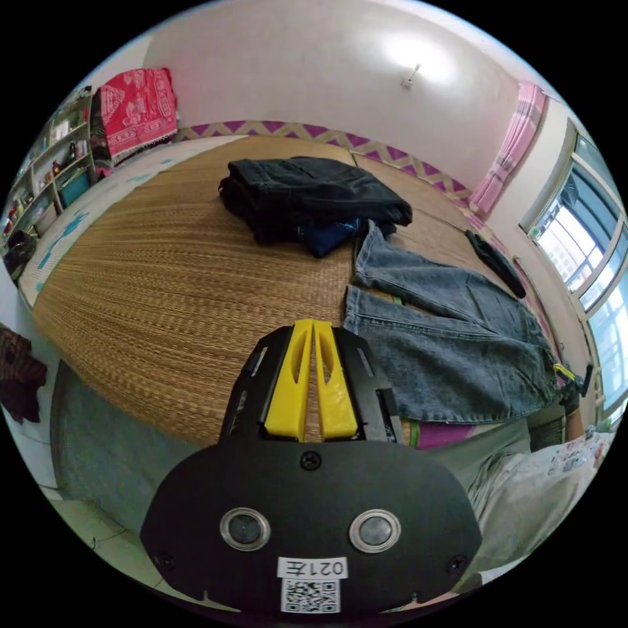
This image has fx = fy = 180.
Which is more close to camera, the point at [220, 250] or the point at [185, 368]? the point at [185, 368]
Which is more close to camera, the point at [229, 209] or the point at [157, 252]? the point at [157, 252]
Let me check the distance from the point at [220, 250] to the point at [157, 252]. 14.9 centimeters
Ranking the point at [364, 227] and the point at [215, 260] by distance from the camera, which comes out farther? the point at [364, 227]
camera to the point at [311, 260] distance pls 34.5 centimeters
